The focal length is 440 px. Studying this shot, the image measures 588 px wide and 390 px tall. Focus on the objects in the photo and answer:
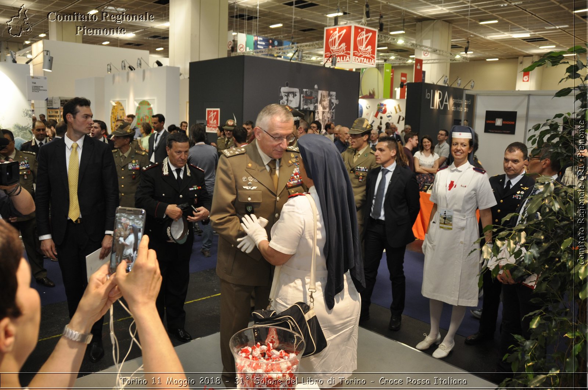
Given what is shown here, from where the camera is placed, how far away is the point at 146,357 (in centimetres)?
95

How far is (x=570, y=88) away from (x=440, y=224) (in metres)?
1.81

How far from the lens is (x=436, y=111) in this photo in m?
13.6

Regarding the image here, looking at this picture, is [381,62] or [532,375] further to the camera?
[381,62]

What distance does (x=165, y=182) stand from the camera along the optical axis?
342 cm

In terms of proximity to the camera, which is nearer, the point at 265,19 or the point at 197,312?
the point at 197,312

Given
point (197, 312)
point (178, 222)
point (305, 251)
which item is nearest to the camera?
point (305, 251)

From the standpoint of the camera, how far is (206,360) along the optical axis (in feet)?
9.22

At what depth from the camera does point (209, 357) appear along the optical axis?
285 centimetres

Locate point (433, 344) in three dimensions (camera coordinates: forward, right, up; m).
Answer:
(3.60, 1.13, -1.21)

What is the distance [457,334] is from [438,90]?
10.9 m

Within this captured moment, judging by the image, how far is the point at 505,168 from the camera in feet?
11.5

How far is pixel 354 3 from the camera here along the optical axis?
14.5m

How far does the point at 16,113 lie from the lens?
430 inches

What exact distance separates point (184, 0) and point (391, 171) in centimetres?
935

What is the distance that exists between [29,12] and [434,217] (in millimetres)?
17925

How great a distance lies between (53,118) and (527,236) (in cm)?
1606

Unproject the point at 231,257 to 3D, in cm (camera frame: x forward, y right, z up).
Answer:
(255, -36, -36)

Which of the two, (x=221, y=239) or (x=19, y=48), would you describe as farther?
(x=19, y=48)

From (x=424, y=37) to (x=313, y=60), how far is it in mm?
4874

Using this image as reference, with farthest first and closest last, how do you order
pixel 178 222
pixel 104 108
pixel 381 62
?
pixel 381 62, pixel 104 108, pixel 178 222

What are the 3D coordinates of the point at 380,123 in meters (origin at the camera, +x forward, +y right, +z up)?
(15.27, 2.96, 2.45)

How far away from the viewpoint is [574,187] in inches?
62.3
